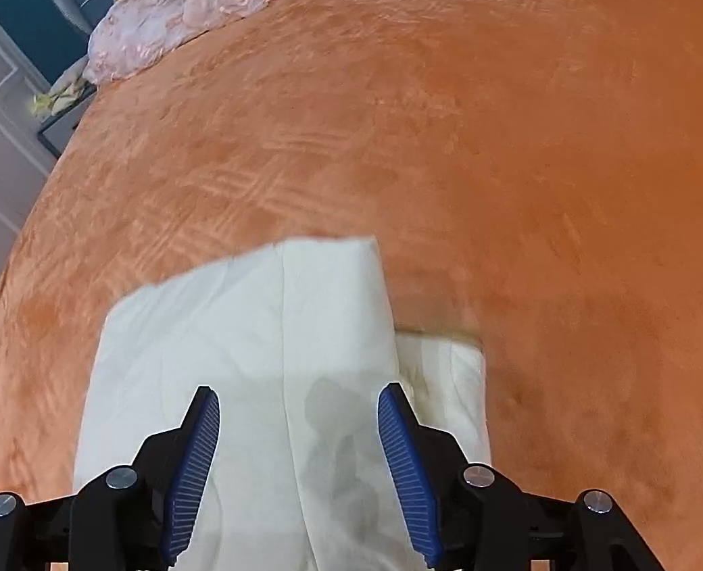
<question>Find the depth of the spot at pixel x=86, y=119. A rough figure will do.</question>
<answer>102 centimeters</answer>
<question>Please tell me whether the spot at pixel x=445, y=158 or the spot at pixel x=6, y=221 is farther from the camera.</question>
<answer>the spot at pixel x=6, y=221</answer>
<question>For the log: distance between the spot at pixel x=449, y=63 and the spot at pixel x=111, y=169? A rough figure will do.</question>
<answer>64 centimeters</answer>
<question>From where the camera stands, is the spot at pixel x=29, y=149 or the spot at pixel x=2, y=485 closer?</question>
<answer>the spot at pixel x=2, y=485</answer>
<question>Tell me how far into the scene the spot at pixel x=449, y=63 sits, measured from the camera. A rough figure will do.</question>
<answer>50 centimeters</answer>
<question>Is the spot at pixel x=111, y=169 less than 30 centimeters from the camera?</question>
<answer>no</answer>
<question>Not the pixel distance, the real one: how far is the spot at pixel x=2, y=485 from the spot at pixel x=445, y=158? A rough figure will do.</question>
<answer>65 centimeters</answer>
